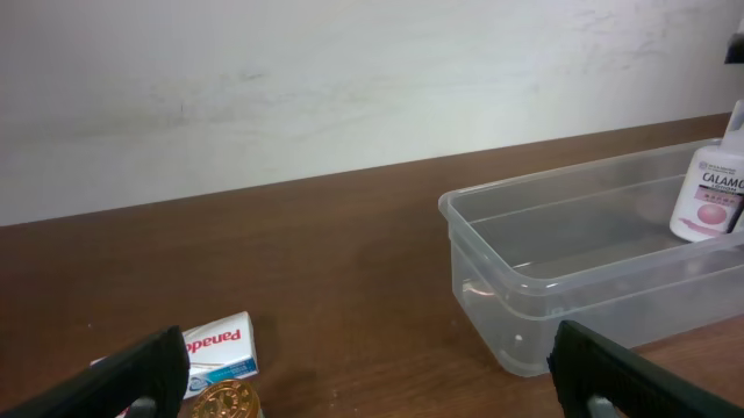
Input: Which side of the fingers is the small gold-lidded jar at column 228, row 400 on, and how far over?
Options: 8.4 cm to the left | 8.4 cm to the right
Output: 8.4 cm to the left
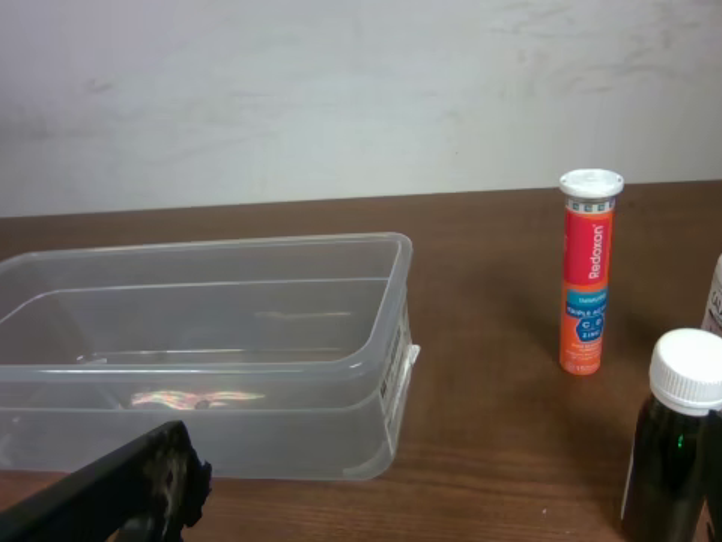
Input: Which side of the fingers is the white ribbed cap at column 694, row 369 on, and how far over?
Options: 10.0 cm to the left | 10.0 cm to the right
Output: 10.0 cm to the right
